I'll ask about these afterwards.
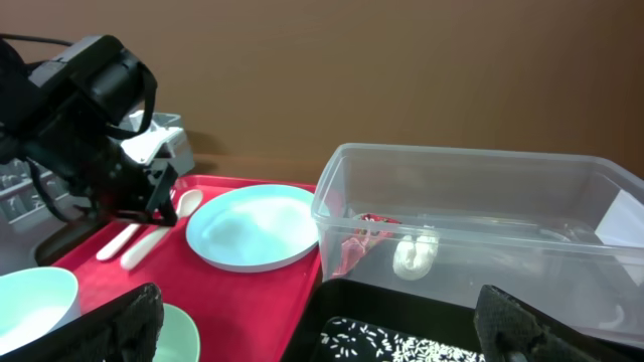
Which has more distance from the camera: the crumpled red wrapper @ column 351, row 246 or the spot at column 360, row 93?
The spot at column 360, row 93
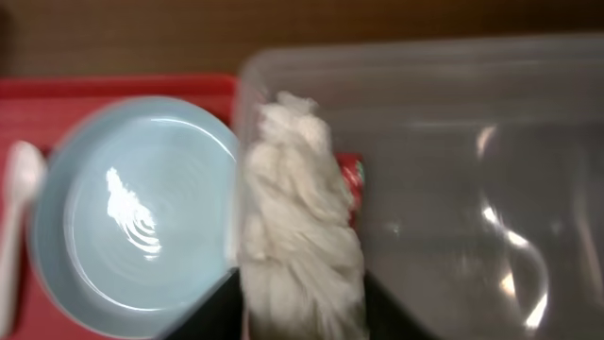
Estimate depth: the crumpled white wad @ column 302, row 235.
3.2 in
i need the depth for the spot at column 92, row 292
9.4 in
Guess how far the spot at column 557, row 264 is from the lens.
8.8 in
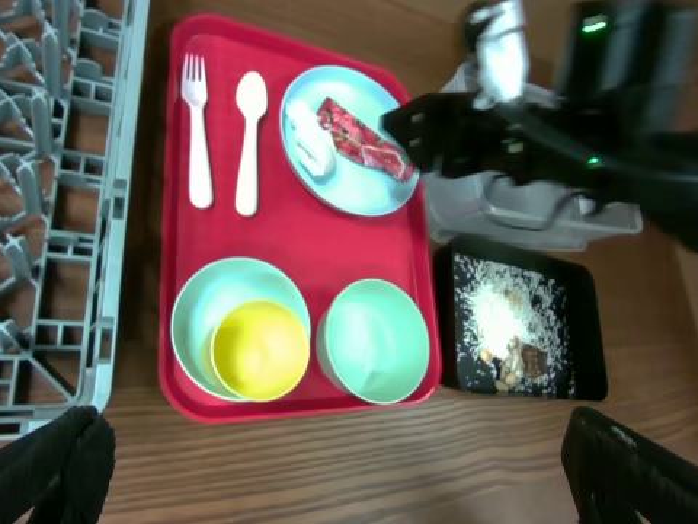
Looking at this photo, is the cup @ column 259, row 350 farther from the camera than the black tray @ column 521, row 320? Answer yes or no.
No
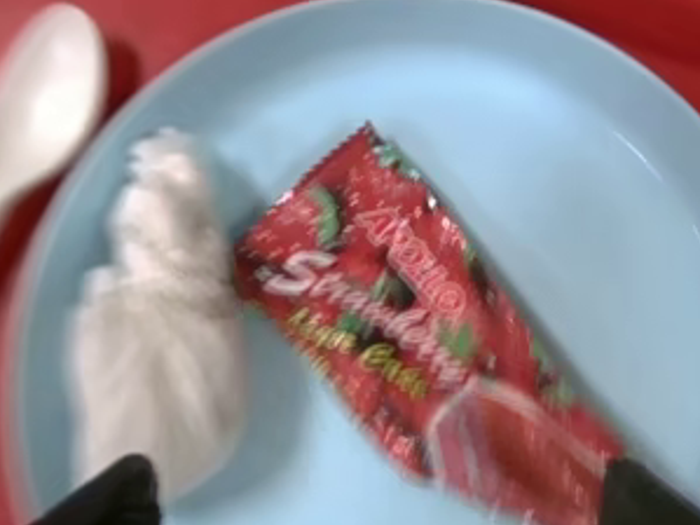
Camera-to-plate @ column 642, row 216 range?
7.3 in
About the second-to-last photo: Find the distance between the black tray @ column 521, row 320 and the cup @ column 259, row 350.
15.5 in
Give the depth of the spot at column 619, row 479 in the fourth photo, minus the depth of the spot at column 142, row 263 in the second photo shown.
-6.1 in
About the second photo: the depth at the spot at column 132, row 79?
10.1 in
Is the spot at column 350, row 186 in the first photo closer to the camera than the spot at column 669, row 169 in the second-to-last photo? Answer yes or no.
No
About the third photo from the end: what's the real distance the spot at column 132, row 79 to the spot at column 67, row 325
8.1 in
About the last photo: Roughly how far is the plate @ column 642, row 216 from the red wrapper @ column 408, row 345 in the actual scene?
2.6 in
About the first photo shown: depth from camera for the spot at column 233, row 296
13.4 in
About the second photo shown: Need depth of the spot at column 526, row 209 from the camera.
9.1 in
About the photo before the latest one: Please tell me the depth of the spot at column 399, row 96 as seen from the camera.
23.6 in
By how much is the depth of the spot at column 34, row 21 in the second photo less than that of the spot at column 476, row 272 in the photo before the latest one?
12.2 in
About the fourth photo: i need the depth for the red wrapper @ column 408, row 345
7.3 in
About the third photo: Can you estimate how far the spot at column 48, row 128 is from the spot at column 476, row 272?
18.8 in
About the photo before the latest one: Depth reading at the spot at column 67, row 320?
14.2 in
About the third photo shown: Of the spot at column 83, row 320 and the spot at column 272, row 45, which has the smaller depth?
The spot at column 83, row 320
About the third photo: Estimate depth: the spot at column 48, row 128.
14.2 in
